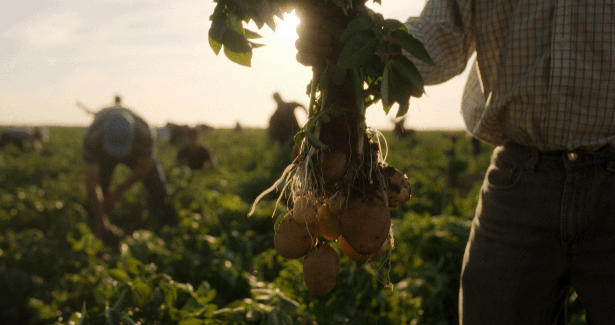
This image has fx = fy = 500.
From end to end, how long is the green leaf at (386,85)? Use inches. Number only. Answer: 3.9
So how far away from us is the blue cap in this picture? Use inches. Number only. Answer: 113.3
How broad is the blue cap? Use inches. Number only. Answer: 6.7
